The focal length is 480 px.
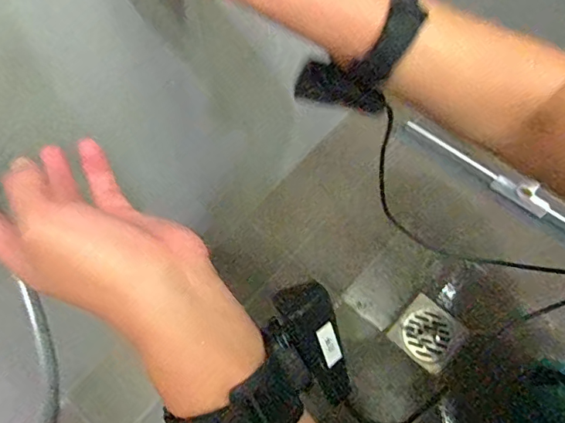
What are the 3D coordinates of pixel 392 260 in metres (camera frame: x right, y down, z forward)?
(0.189, 0.085, 0.824)

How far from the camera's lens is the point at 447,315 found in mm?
791

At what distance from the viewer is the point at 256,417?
9.24 inches

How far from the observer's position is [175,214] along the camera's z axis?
2.466 feet

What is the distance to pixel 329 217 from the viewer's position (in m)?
0.84

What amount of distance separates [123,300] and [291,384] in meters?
0.10

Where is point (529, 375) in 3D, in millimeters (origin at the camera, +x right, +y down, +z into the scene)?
(387, 258, 751)

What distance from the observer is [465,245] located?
2.660 feet

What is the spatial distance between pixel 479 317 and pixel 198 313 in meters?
0.68

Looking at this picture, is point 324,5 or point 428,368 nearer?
point 324,5

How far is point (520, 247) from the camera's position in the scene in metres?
0.78

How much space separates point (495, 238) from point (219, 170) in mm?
477

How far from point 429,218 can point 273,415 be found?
2.136 ft

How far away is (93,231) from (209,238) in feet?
1.83

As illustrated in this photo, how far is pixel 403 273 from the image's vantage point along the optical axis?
81.8cm

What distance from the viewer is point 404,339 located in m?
0.78

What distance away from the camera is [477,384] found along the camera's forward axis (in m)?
0.76

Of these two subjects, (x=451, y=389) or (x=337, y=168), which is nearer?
(x=451, y=389)

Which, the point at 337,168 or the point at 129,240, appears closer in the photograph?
the point at 129,240

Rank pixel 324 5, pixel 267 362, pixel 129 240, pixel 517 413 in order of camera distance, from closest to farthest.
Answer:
pixel 129 240 < pixel 267 362 < pixel 324 5 < pixel 517 413

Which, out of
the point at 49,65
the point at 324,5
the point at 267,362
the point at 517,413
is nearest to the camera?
the point at 267,362

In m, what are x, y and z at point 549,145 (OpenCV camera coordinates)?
(0.179, -0.044, 0.322)

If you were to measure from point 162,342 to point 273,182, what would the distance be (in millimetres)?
620
